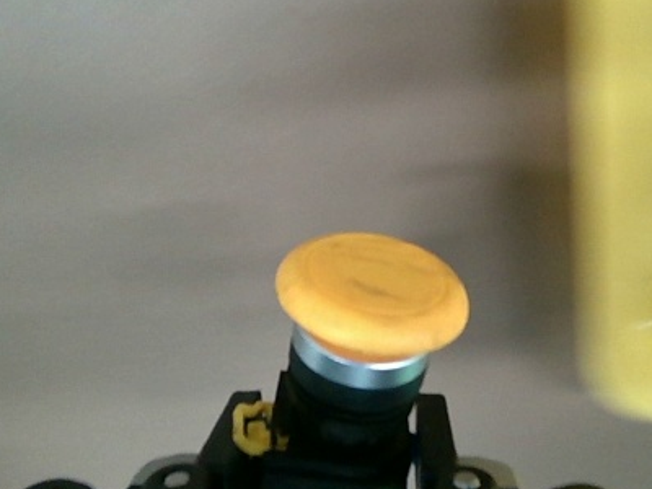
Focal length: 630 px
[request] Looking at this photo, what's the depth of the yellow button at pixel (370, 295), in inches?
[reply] 4.9 in.
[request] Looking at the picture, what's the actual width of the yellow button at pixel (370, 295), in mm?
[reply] 39 mm.
